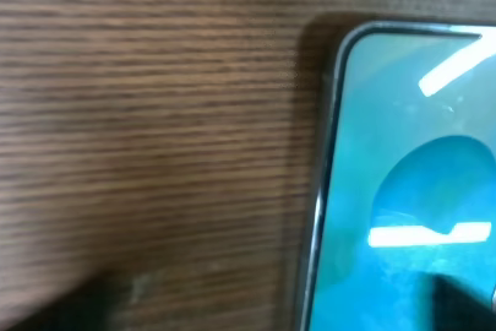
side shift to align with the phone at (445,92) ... right by 1.6 inches
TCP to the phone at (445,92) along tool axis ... 0.8 inches
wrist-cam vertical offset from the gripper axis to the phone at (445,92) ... up by 1.7 inches
